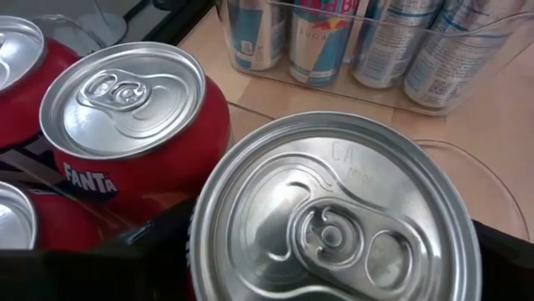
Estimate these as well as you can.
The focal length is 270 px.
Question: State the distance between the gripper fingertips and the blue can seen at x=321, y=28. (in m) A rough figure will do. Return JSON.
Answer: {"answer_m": 0.16}

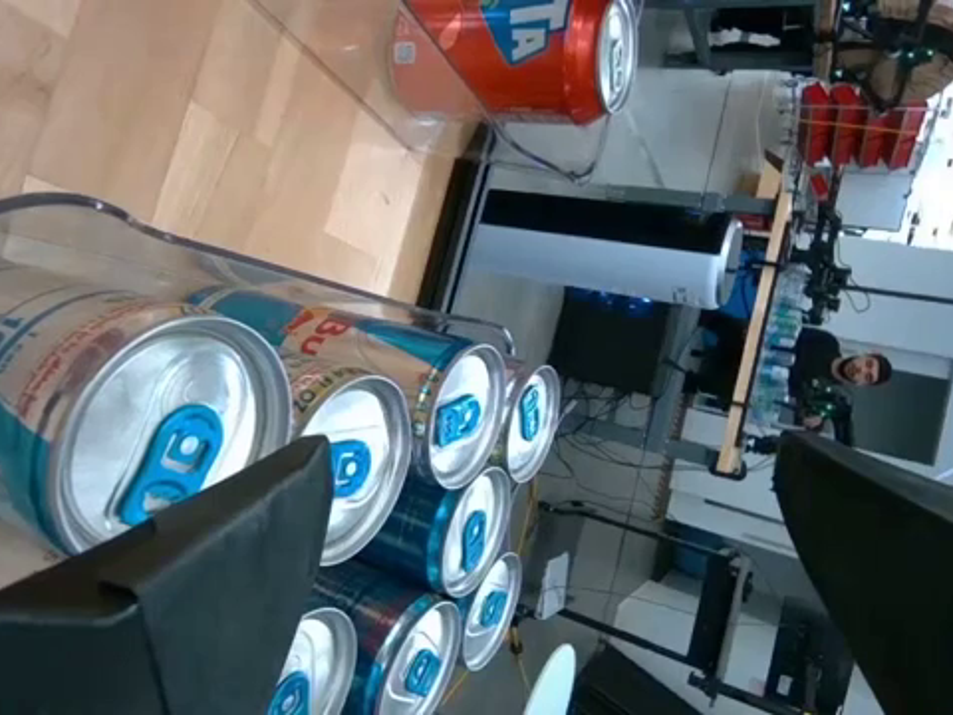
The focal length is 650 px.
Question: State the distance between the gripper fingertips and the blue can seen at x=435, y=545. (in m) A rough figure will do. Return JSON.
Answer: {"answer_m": 0.14}

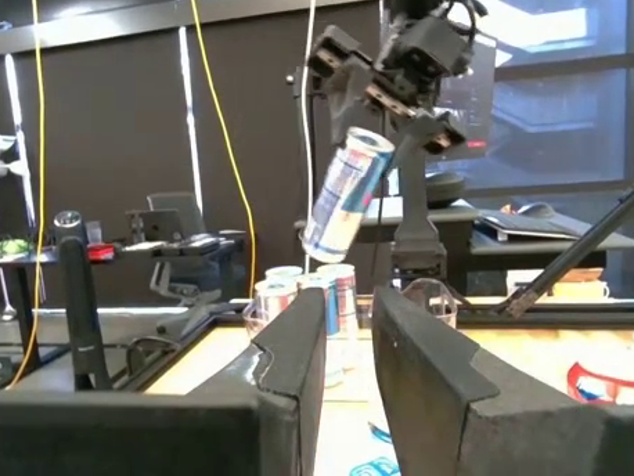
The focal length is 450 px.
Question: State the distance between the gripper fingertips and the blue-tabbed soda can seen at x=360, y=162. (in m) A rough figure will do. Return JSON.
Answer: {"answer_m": 0.33}

